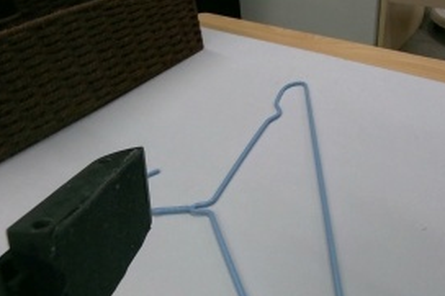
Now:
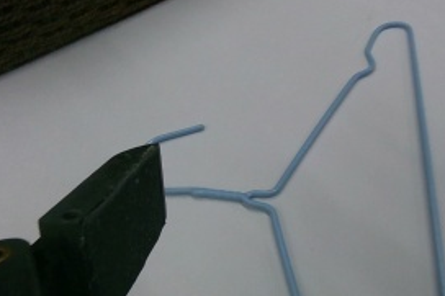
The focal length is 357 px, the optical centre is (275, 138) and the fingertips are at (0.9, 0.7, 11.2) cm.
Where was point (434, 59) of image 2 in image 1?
[323, 102]
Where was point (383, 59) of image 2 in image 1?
[287, 107]
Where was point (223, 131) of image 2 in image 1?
[173, 170]
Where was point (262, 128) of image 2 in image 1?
[202, 163]
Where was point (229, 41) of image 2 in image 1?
[175, 113]
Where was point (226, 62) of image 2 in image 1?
[173, 127]
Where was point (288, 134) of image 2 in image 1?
[221, 164]
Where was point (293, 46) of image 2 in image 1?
[222, 108]
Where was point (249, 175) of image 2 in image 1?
[194, 195]
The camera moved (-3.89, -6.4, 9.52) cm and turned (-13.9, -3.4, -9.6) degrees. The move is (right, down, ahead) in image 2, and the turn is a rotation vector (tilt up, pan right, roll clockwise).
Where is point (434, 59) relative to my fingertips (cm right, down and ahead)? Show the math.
Match in image 1: (323, 102)
Lens distortion: small
Corrected for the turn = (323, 102) rotated by (13.9, 3.4, 9.6) degrees = (361, 21)
Shift in x = 361 - 434 = -73 px
Pixels from centre = 361 - 275 = 86 px
Depth = (focal length * move right - pixels from centre * move ahead) / shift = (357 * (-3.89) - 86 * 9.52) / (-73) = (-1388.73 - 818.72) / (-73) = -2207.45 / (-73) = 30.2 cm
Right of the camera = (x - centre x) * depth / focal length = (434 - 275) * 30.2 / 357 = 13.5 cm
Down from the camera = (y - centre y) * depth / focal length = (59 - 138) * 30.2 / 357 = -6.7 cm
From the fingertips = (right, down, depth) - fingertips = (13.5, -6.7, 30.2) - (0.9, 0.7, 11.2) = (12.6, -7.4, 19.0) cm
Between the fingers? no
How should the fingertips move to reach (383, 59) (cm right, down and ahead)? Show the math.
Match in image 1: (287, 107)
Lens distortion: small
Corrected for the turn = (287, 107) rotated by (13.9, 3.4, 9.6) degrees = (322, 21)
Shift in x = 322 - 383 = -61 px
Pixels from centre = 322 - 275 = 47 px
Depth = (focal length * move right - pixels from centre * move ahead) / shift = (357 * (-3.89) - 47 * 9.52) / (-61) = (-1388.73 - 447.44) / (-61) = -1836.17 / (-61) = 30.1 cm
Right of the camera = (x - centre x) * depth / focal length = (383 - 275) * 30.1 / 357 = 9.1 cm
Down from the camera = (y - centre y) * depth / focal length = (59 - 138) * 30.1 / 357 = -6.7 cm
From the fingertips = (right, down, depth) - fingertips = (9.1, -6.7, 30.1) - (0.9, 0.7, 11.2) = (8.2, -7.4, 18.9) cm
Between the fingers? no
